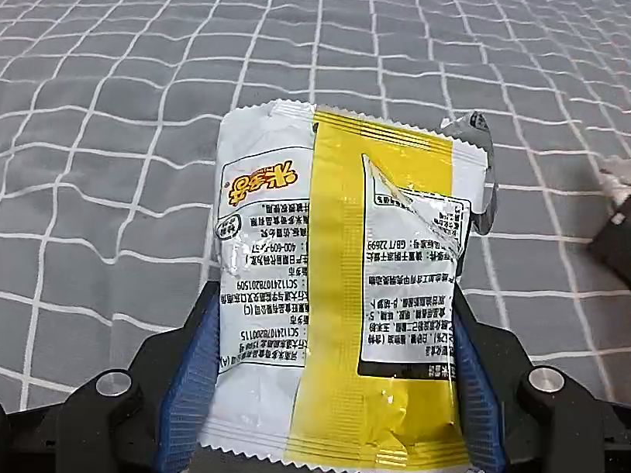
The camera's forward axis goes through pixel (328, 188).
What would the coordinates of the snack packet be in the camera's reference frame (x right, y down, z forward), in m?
0.004, 0.009, 0.112
